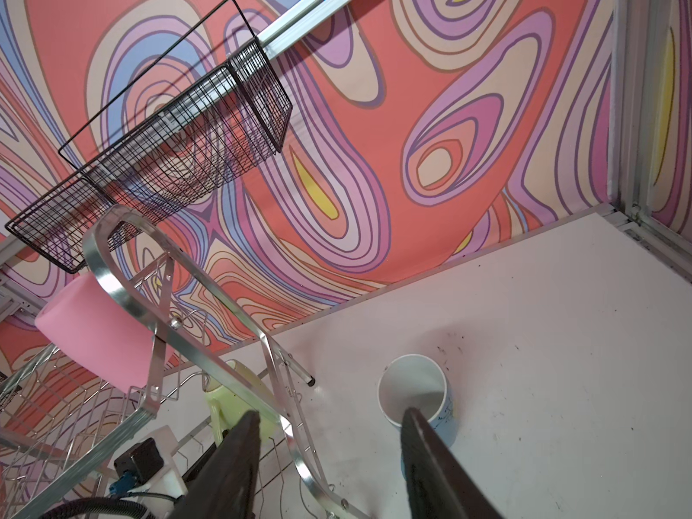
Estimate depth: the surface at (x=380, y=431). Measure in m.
0.426 meters
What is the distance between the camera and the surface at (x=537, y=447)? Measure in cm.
34.1 centimeters
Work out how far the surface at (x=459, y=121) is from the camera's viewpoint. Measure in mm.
464 millimeters
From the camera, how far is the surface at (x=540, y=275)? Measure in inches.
19.0 inches
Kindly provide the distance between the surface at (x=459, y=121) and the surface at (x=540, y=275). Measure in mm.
260 millimeters
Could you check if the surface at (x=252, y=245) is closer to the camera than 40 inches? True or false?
true
